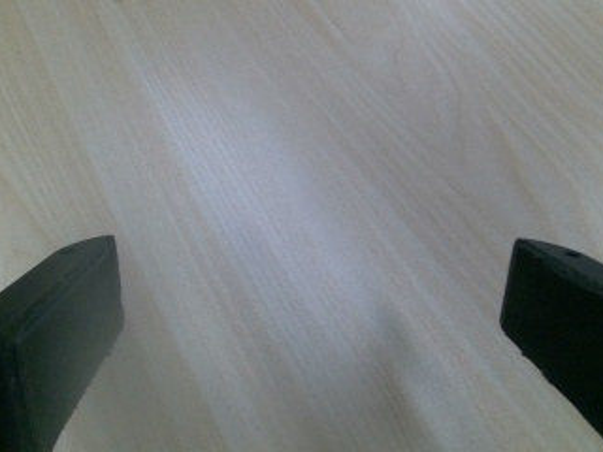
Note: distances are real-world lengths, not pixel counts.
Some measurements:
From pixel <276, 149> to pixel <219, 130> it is 2.4 cm.
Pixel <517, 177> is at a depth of 16.5 cm.
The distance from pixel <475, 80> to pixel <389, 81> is 3.8 cm.
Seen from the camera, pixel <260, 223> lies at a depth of 15.0 cm.
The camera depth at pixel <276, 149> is 16.2 cm.
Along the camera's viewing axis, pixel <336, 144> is 16.5 cm out.
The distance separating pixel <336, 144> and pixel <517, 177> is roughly 7.2 cm.
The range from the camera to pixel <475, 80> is 18.2 cm.
